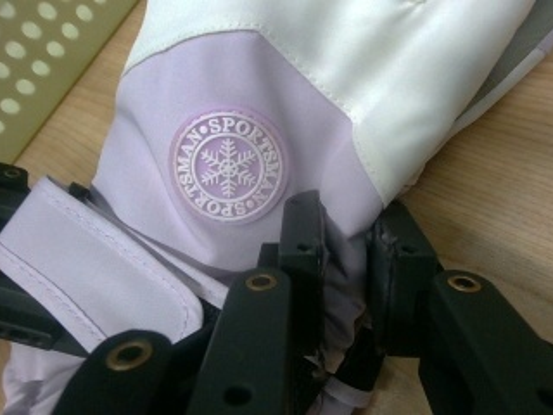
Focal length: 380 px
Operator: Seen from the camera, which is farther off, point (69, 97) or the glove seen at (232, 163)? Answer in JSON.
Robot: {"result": "point (69, 97)"}
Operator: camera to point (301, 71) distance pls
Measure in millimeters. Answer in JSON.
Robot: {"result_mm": 91}
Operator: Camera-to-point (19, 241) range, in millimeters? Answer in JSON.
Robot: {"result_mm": 95}
